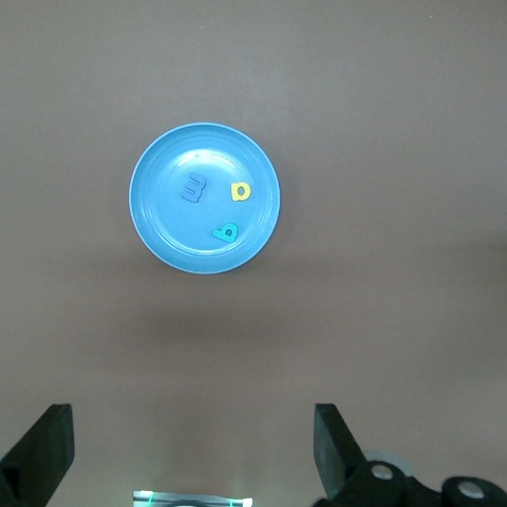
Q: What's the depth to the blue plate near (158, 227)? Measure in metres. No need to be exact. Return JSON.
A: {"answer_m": 0.56}
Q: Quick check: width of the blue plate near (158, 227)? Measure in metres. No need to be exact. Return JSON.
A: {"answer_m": 0.20}
